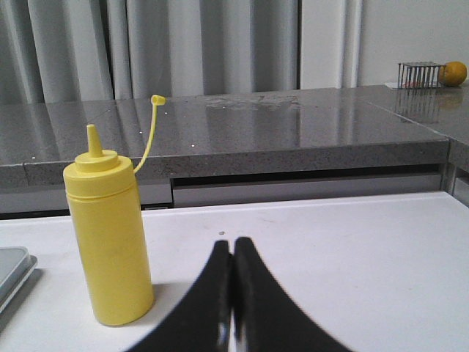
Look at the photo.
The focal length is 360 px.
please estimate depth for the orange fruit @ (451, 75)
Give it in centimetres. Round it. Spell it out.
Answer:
One hundred one centimetres
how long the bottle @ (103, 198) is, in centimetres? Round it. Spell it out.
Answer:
Twenty centimetres
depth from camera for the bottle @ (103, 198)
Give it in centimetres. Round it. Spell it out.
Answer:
Thirty-two centimetres
